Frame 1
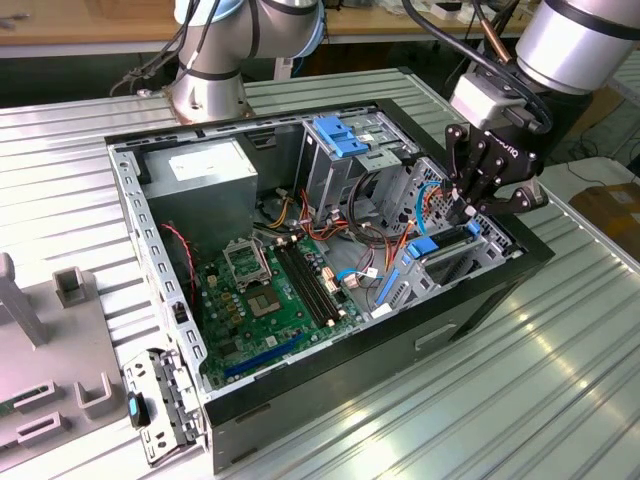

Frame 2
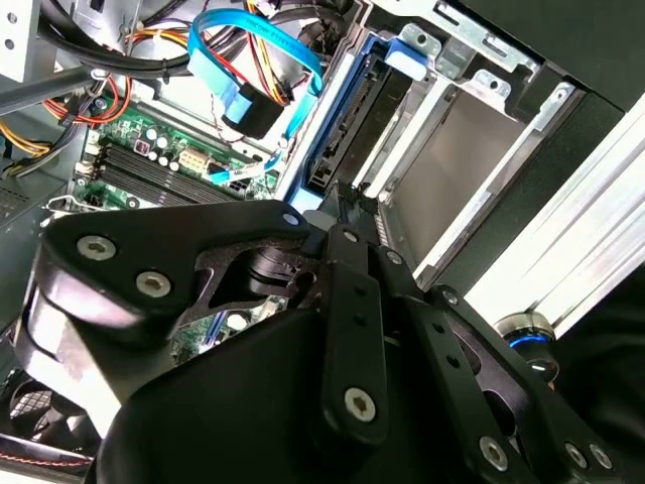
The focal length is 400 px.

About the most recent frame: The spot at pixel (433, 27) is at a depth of fifteen centimetres.
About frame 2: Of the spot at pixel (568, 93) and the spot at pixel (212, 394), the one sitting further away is the spot at pixel (568, 93).
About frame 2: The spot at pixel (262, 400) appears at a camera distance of seven centimetres.
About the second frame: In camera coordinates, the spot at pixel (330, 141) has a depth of eighteen centimetres.
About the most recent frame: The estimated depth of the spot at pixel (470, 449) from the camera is seven centimetres.
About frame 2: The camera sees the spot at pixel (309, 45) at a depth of twenty-seven centimetres.
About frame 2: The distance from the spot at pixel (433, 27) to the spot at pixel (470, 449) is fifteen centimetres.
